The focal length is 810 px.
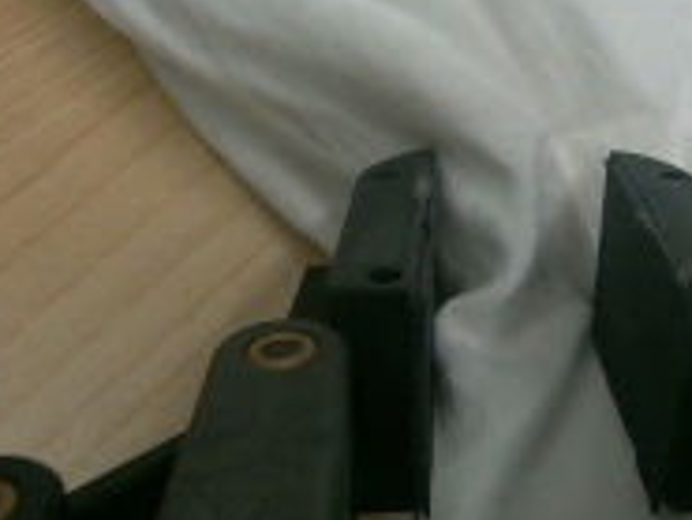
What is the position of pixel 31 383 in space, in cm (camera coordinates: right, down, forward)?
(-4.1, 1.6, 11.4)

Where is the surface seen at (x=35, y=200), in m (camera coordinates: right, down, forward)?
(-0.045, -0.009, 0.125)

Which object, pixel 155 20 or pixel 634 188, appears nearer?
pixel 634 188

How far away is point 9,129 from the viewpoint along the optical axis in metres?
0.129

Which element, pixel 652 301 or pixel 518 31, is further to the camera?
pixel 518 31

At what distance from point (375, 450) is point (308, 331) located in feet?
0.047

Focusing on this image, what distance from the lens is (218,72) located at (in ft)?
0.358

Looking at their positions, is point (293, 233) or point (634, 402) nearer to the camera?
point (634, 402)

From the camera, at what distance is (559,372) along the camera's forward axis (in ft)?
0.307

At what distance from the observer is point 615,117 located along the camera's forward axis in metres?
0.110

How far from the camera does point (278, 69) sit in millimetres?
107

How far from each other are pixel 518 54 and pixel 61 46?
0.073m

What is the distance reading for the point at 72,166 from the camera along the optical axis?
12.8 centimetres

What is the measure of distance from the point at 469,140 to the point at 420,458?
1.59 inches

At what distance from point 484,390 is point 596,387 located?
13mm

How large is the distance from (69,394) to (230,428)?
0.057 meters

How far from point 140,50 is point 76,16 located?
0.80 inches

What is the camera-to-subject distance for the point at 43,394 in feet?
0.372

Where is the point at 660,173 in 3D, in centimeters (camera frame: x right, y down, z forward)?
(3.6, -1.0, 8.9)

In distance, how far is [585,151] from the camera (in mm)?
105

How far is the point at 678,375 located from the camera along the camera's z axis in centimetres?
7.2
